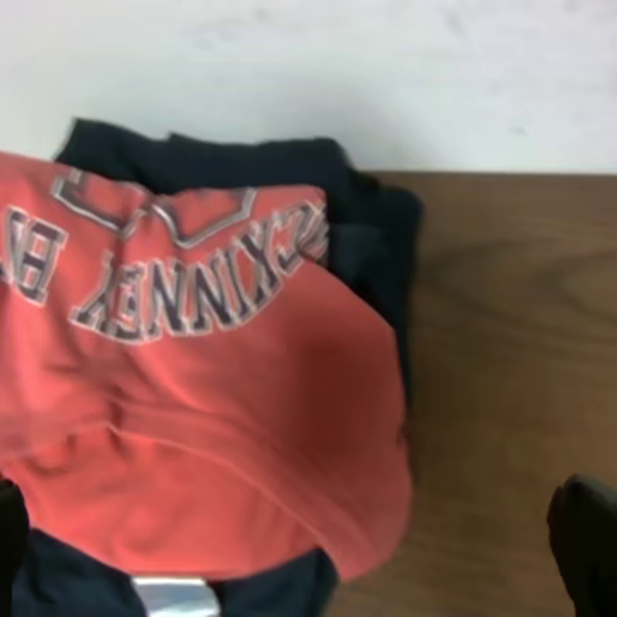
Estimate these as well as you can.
Counting only the direction the gripper points, the red-orange t-shirt located at [149, 395] is ahead of the jaw tips by seven inches.
To center on the red-orange t-shirt located at [149, 395], the arm must translate left.
